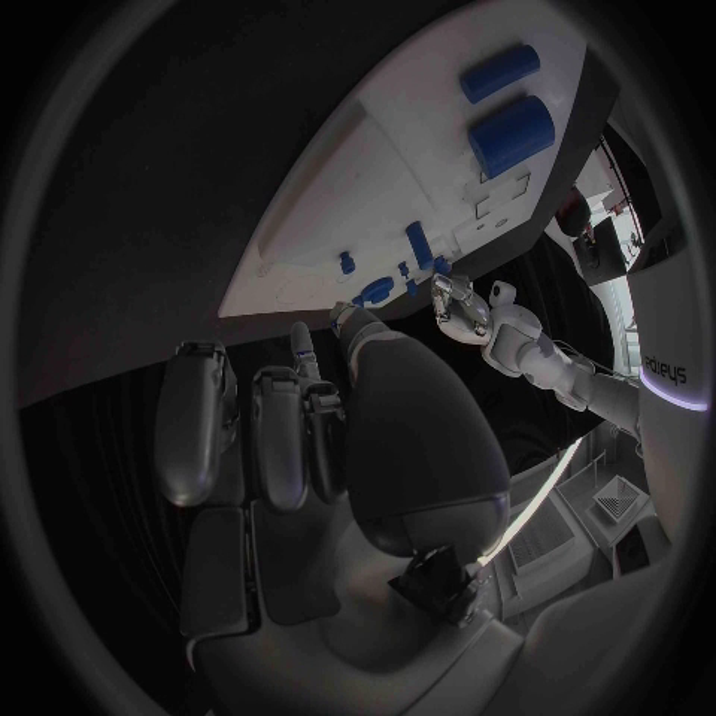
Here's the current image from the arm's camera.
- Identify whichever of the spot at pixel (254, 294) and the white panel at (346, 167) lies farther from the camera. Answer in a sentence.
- Of the spot at pixel (254, 294) and the white panel at (346, 167), the one sitting further away is the spot at pixel (254, 294).
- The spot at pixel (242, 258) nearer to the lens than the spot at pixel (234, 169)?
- No.
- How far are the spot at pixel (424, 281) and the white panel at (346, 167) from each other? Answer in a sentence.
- In the real scene, the spot at pixel (424, 281) and the white panel at (346, 167) are separated by 15.9 inches, point to point.
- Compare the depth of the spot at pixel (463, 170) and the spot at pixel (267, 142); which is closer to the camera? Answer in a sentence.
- Checking the spot at pixel (463, 170) against the spot at pixel (267, 142), the one with less depth is the spot at pixel (267, 142).
